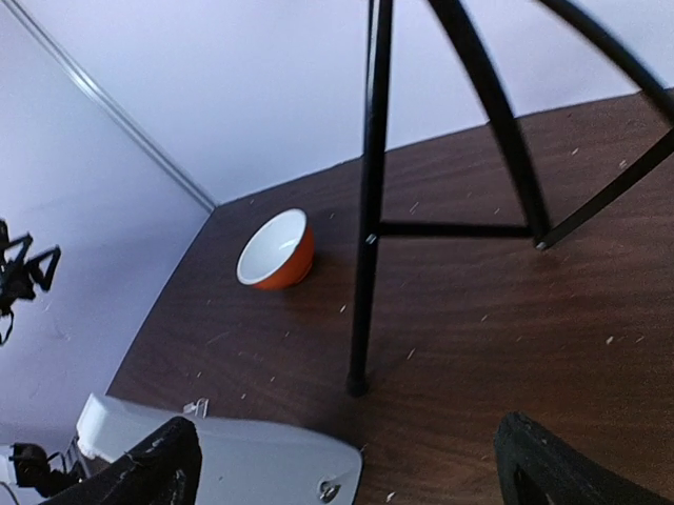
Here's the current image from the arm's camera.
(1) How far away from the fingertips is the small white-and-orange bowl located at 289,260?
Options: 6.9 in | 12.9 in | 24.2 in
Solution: 12.9 in
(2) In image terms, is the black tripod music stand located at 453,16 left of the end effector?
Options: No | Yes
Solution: No
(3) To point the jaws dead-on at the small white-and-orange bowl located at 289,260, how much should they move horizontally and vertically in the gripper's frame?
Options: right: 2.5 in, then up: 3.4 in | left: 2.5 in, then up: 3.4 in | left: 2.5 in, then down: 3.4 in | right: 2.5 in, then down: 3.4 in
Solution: left: 2.5 in, then down: 3.4 in
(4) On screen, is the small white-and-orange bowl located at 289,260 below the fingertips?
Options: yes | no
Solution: no
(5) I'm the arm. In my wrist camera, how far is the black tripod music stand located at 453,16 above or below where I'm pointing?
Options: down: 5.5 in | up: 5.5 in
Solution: up: 5.5 in
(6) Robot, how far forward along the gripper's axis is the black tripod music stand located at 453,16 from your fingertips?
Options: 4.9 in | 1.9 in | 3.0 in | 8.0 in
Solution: 4.9 in
